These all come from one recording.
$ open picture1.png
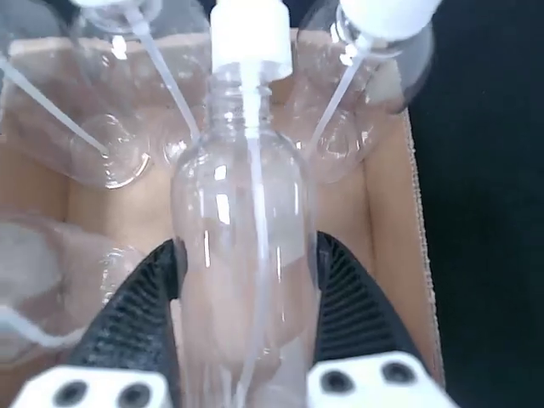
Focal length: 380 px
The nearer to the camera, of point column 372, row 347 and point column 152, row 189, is point column 372, row 347.
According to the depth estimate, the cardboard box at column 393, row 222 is 17cm from the camera.
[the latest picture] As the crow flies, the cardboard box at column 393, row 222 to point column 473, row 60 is 11cm.
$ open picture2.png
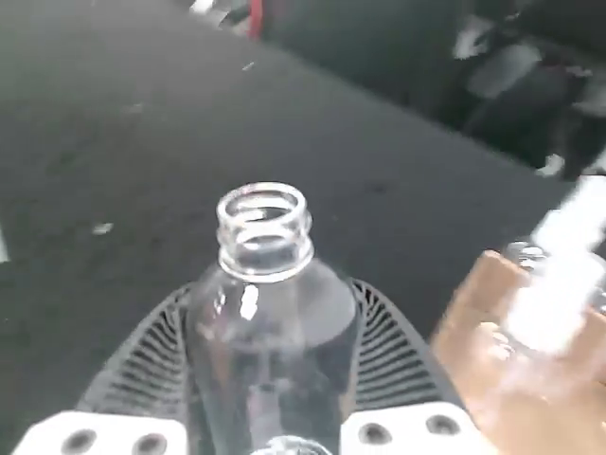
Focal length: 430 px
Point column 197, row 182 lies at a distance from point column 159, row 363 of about 29cm.
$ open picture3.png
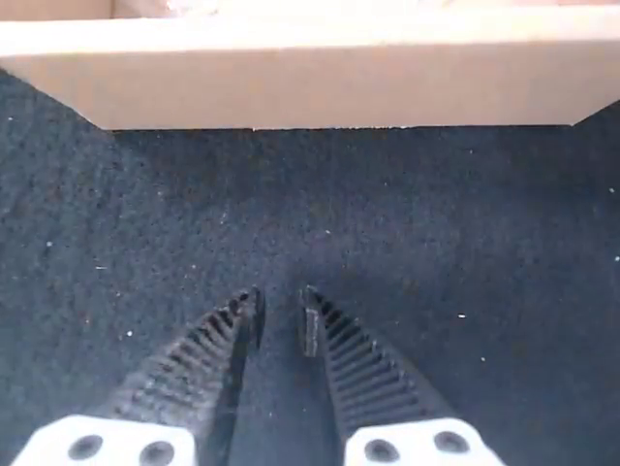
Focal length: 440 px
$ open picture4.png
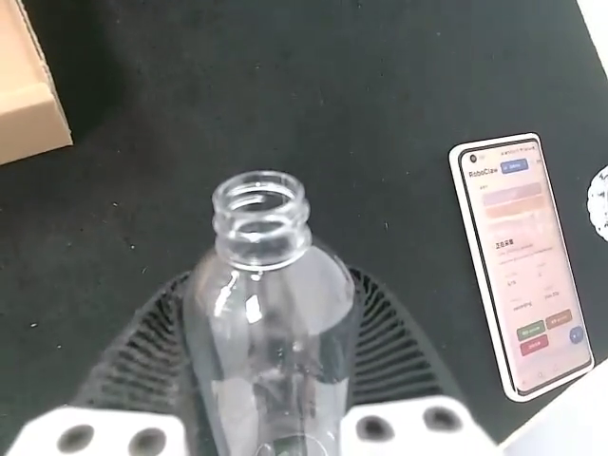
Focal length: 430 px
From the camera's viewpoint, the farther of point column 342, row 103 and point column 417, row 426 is point column 342, row 103.
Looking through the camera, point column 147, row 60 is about 21cm away.
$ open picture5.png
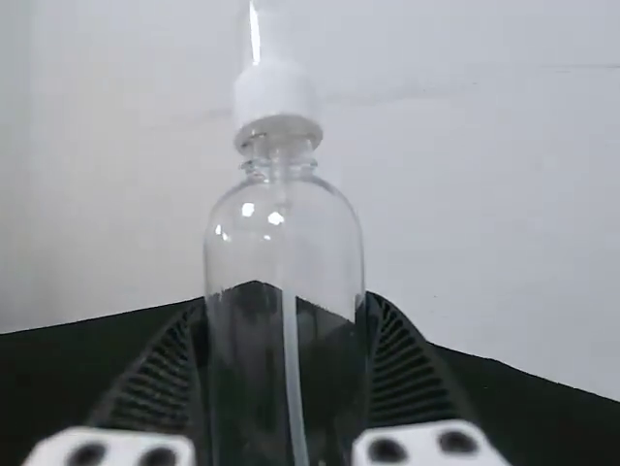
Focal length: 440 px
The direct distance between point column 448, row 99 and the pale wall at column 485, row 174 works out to 8cm.
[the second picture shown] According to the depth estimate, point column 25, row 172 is 36cm from the camera.
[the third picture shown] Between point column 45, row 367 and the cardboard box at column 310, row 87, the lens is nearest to the cardboard box at column 310, row 87.
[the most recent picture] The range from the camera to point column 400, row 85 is 43cm.
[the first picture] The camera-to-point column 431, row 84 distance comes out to 21cm.
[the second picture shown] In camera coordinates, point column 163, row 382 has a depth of 9cm.
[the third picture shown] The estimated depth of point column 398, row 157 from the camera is 17cm.
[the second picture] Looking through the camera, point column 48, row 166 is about 37cm away.
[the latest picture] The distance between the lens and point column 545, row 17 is 35cm.
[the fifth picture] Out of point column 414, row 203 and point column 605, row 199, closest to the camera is point column 605, row 199.
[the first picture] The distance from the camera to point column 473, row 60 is 21cm.
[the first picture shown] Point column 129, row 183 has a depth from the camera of 20cm.
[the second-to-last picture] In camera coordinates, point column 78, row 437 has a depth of 7cm.
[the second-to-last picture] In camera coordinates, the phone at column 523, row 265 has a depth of 27cm.
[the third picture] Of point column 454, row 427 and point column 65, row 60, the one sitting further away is point column 65, row 60.
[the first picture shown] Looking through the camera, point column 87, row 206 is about 20cm away.
